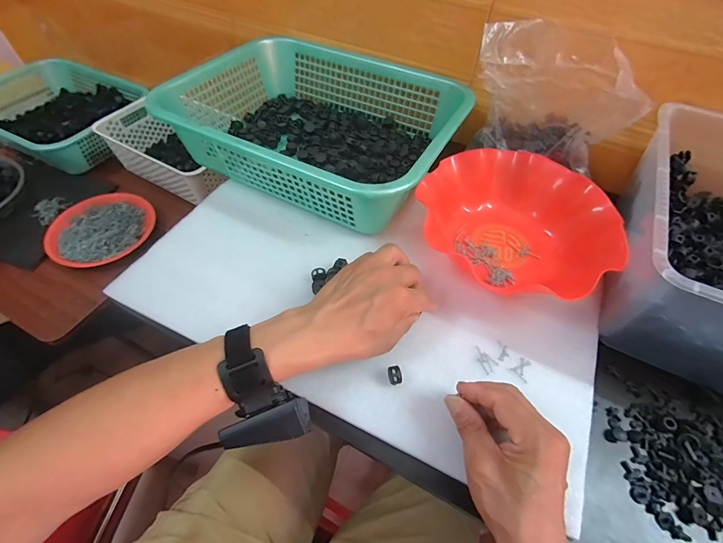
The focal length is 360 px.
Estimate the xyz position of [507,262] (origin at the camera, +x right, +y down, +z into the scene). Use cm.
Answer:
(18.2, -1.1, 44.3)

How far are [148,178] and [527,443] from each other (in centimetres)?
89.1

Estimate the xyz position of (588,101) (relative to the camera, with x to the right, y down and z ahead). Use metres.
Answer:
(0.302, -0.226, 0.474)

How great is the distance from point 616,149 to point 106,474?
0.701 m

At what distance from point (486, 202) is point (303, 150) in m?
0.281

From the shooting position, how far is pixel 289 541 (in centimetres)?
42.1

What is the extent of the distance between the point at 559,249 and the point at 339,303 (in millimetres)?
302

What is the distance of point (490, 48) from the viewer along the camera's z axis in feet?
1.551

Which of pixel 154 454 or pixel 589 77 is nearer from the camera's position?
pixel 154 454

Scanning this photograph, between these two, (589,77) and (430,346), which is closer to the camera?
(430,346)

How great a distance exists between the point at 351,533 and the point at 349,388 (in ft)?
0.822

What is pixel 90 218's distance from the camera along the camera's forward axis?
72.4cm

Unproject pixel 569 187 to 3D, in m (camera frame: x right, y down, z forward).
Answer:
(0.264, -0.106, 0.451)

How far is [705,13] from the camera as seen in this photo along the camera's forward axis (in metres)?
0.387

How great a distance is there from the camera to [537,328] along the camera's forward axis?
388 mm

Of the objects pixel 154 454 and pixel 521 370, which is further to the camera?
pixel 521 370

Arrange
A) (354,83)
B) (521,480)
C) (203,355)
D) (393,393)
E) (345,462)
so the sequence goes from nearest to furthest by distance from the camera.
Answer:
(521,480), (203,355), (393,393), (354,83), (345,462)

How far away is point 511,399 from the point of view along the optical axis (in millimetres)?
279

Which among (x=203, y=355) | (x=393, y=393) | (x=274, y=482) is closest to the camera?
(x=203, y=355)

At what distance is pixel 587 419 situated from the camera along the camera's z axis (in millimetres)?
339

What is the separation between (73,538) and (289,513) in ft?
1.355

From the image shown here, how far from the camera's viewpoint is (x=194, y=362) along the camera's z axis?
0.277m

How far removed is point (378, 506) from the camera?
19.21 inches
